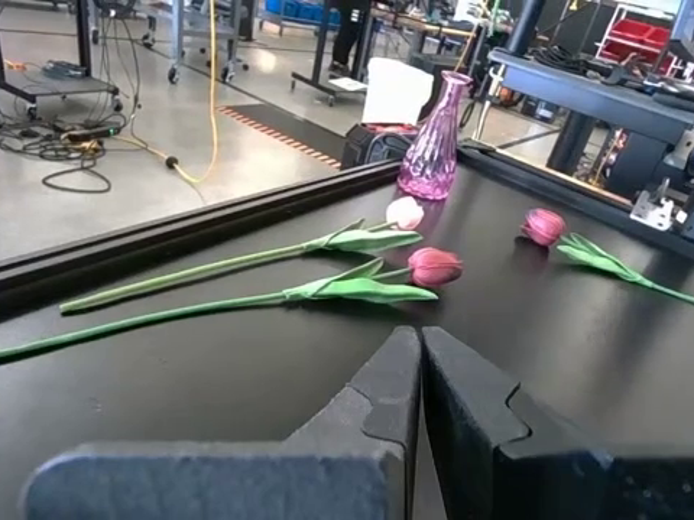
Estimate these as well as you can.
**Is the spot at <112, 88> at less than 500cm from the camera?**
yes

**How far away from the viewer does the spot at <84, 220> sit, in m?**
The spot at <84, 220> sits about 1.928m away.

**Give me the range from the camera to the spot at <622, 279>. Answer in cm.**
About 49.5cm from the camera.

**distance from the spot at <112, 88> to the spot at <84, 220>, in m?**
Best guess: 1.433m.

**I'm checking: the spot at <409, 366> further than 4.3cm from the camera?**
yes

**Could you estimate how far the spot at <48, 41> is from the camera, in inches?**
Around 149.5in.

